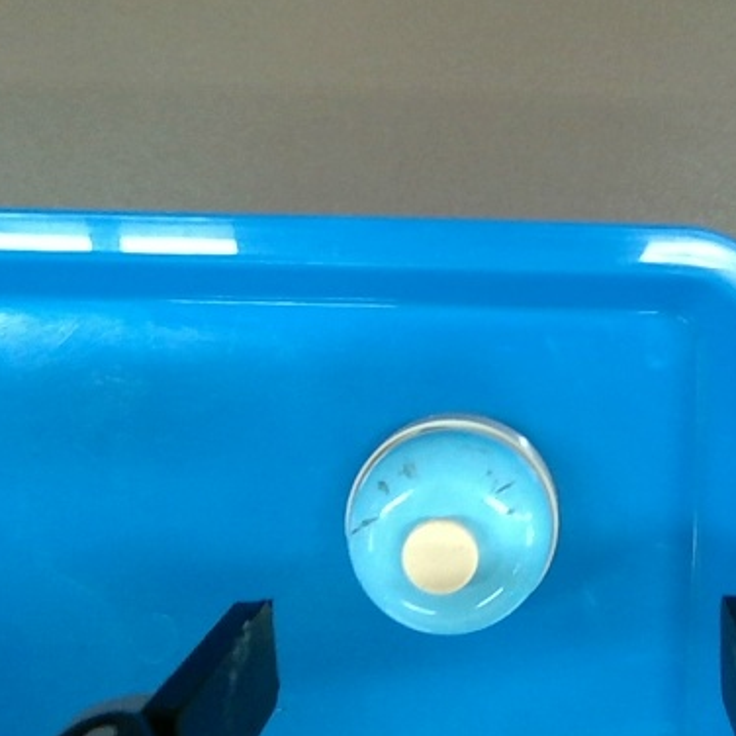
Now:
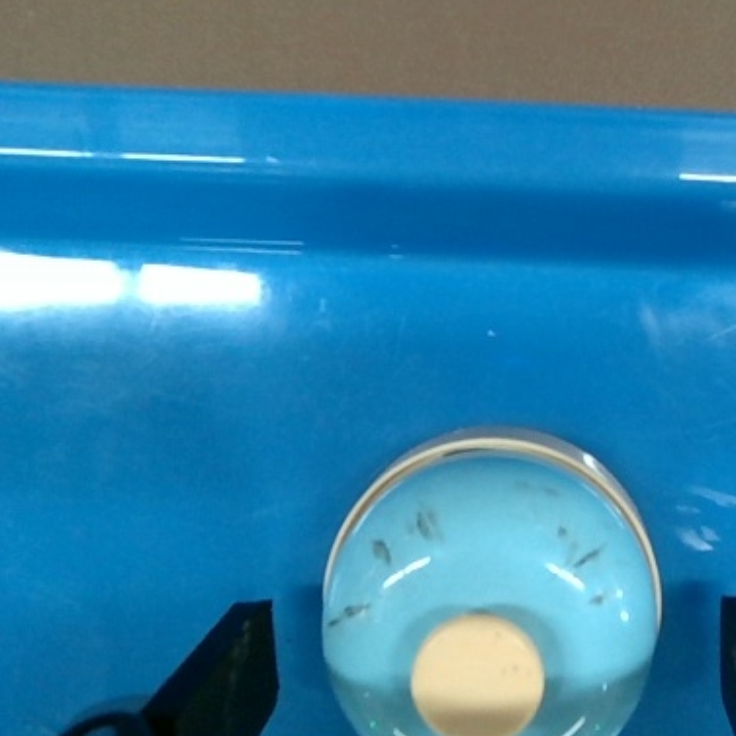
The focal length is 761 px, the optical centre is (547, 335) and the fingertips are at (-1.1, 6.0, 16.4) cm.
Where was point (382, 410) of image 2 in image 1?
[380, 403]
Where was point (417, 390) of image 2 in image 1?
[402, 391]
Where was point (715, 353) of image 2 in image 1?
[591, 362]
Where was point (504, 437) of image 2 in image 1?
[458, 419]
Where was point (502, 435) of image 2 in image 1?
[456, 418]
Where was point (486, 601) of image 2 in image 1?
[445, 513]
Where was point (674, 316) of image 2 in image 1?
[564, 338]
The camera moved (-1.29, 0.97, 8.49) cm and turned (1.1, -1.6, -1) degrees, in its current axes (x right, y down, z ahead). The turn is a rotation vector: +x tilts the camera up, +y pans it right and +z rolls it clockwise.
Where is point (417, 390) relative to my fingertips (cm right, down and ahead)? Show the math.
In image 1: (402, 391)
Lens distortion: small, but the shift is too small to rely on once the turn is undone
Estimated depth ~ 15.4 cm
Right of the camera = (x - centre x) * depth / focal length = (417 - 547) * 15.4 / 761 = -2.6 cm
Down from the camera = (y - centre y) * depth / focal length = (390 - 335) * 15.4 / 761 = 1.1 cm
From the fingertips = (right, down, depth) - fingertips = (-2.6, 1.1, 15.4) - (-1.1, 6.0, 16.4) = (-1.5, -4.9, -1.0) cm
Between the fingers? no
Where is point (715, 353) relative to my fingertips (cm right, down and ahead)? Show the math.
In image 1: (591, 362)
Lens distortion: small
With the camera's turn undone = (591, 362) rotated by (-1.1, 1.6, 1) degrees = (612, 378)
Parallax in x = 612 - 715 = -103 px
Pixels from centre = 612 - 547 = 65 px
Depth = (focal length * move right - pixels from centre * move ahead) / parallax = (761 * (-1.29) - 65 * 8.49) / (-103) = (-981.69 - 551.85) / (-103) = -1533.54 / (-103) = 14.9 cm
Right of the camera = (x - centre x) * depth / focal length = (715 - 547) * 14.9 / 761 = 3.3 cm
Down from the camera = (y - centre y) * depth / focal length = (353 - 335) * 14.9 / 761 = 0.4 cm
From the fingertips = (right, down, depth) - fingertips = (3.3, 0.4, 14.9) - (-1.1, 6.0, 16.4) = (4.4, -5.6, -1.5) cm
Between the fingers? no
